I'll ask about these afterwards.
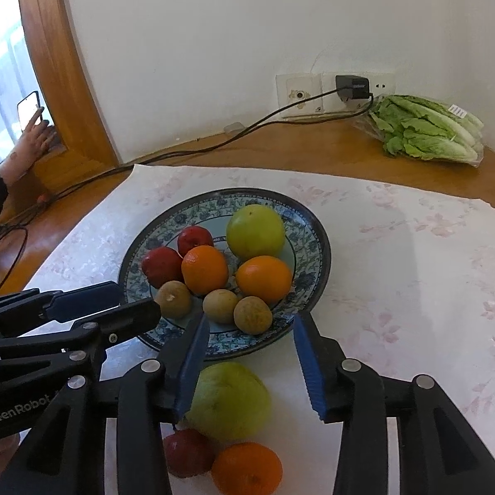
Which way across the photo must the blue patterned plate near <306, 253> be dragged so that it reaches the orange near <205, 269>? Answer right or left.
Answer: left
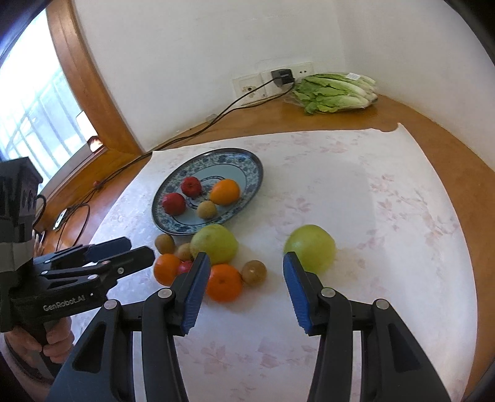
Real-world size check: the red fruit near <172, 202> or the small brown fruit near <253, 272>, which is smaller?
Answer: small brown fruit
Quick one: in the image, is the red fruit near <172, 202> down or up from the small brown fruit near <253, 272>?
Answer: up
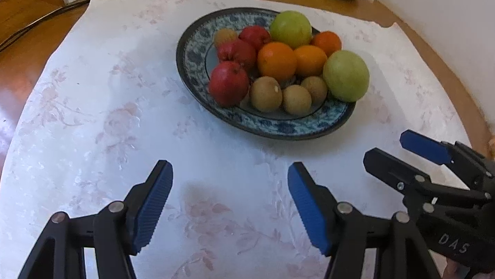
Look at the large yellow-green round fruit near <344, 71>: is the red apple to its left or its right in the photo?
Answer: left
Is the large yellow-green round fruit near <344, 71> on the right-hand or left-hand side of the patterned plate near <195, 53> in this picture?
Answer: right
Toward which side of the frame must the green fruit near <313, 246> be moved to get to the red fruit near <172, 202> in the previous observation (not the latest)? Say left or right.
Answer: left
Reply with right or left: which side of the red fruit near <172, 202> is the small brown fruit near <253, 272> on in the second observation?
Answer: right
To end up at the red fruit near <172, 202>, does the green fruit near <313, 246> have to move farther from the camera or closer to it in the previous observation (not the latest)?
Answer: farther
